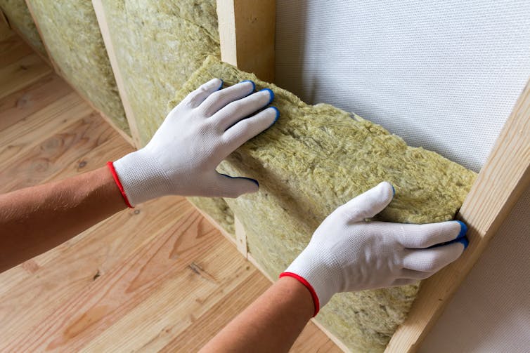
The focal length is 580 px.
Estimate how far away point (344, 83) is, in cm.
79.4
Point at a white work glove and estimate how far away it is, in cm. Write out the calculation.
Pixel: (372, 249)
Edge pixels: (280, 276), (465, 232)
Apparent size = sqrt((465 - 280)**2 + (276 - 232)**2) = 190 px
Real size ~ 22.2 cm
Depth = focal length * real size / apparent size = 580 * 22.2 / 190 = 67.8 cm
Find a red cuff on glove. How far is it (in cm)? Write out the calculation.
Pixel: (119, 184)
Edge pixels: (108, 162), (130, 208)
Apparent size = sqrt((130 - 108)**2 + (208 - 162)**2) = 51 px
Real size ~ 6.6 cm
Depth = focal length * real size / apparent size = 580 * 6.6 / 51 = 75.1 cm
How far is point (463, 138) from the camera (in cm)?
69.1
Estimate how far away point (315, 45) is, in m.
0.794
